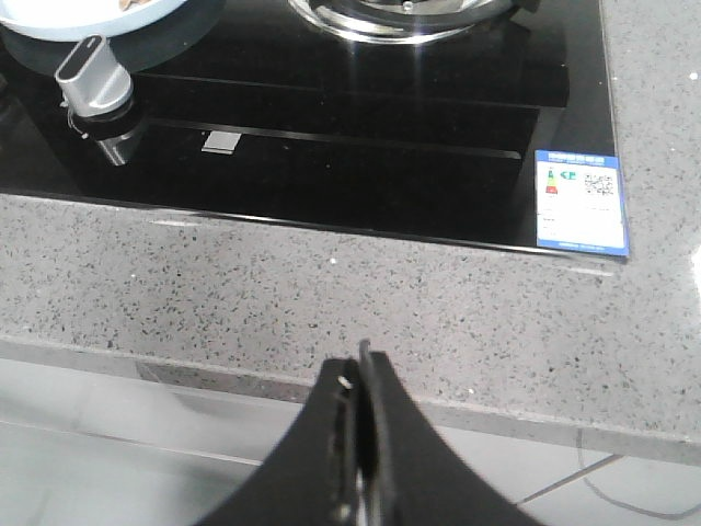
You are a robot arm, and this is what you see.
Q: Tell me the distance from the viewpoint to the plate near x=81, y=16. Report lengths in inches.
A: The depth is 15 inches.
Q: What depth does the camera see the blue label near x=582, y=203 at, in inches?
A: Roughly 12 inches.
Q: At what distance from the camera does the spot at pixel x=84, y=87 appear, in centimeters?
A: 31 centimeters.
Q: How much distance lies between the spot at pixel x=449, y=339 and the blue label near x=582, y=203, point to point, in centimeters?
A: My estimate is 11 centimeters.
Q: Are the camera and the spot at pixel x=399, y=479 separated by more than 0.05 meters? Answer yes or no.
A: Yes.
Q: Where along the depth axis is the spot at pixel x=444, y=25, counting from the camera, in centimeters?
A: 36 centimeters from the camera.
